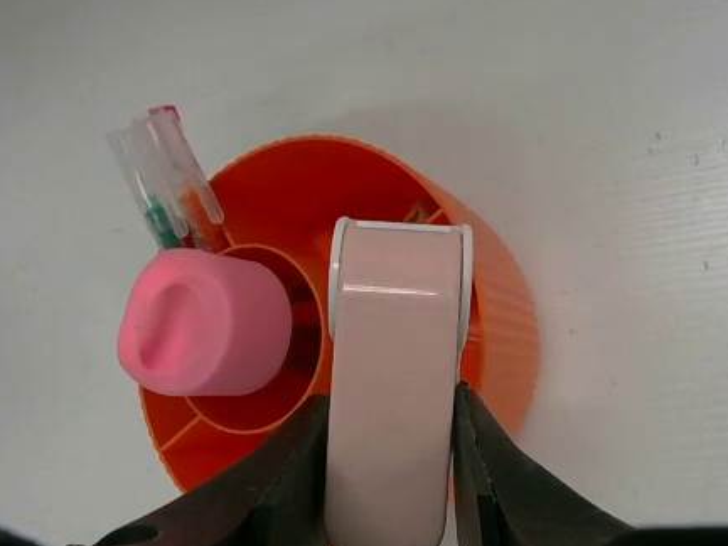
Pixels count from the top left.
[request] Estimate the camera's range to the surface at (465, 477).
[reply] 0.099 m
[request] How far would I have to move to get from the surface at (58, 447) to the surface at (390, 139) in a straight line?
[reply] 0.284 m
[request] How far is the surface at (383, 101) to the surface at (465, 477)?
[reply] 0.273 m
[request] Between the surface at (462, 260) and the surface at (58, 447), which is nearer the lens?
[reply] The surface at (462, 260)
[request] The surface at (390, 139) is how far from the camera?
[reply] 0.340 m
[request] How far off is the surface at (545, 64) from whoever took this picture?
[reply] 0.305 m
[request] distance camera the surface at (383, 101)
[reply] 0.345 m
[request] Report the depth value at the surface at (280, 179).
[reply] 0.272 m
